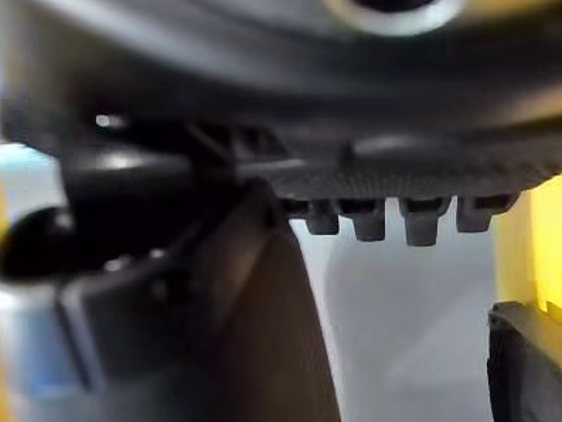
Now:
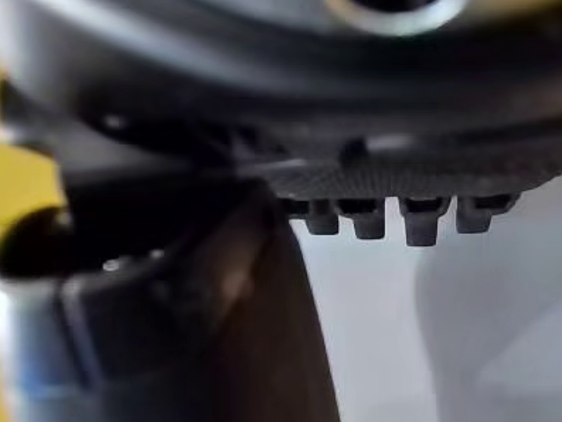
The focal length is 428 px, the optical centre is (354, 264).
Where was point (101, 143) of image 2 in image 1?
moved
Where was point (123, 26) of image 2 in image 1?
moved
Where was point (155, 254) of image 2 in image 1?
on the gripper
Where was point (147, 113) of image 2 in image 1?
on the gripper
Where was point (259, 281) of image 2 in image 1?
on the gripper
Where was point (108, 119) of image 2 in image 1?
on the gripper
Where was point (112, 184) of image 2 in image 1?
on the gripper
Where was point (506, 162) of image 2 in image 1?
on the gripper
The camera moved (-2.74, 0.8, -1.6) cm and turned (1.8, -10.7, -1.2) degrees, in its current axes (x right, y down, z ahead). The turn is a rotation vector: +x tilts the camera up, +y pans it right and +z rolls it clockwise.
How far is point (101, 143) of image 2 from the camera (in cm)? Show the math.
Same point in image 1: it moved, so can't triangulate
Depth by eye ≈ 6.0 cm
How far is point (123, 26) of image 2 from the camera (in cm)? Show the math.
Same point in image 1: it moved, so can't triangulate
Depth by eye ≈ 5.0 cm
